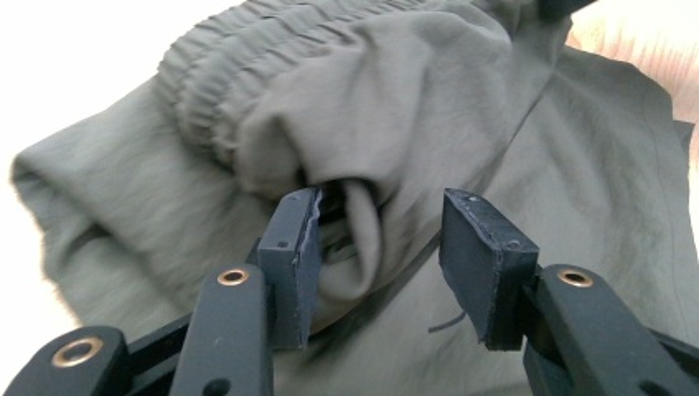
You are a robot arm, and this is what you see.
Is it pixel (150, 254) or the garment at pixel (528, 141) that's closer to the camera? -> pixel (150, 254)
Can you measure the garment at pixel (528, 141) to pixel (131, 235) (inches)? Digits only. -> 7.3
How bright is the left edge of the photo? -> Very bright and washed out
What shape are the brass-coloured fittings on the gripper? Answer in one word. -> Round
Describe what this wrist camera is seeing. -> A crumpled grey-green piece of clothing with a gathered, elastic-looking band is spread over a pale surface that looks like wood at the right. The two dark jaws of a gripper reach in from the bottom of the view, open and with a gap between them. Another dark object pokes in at the top edge.
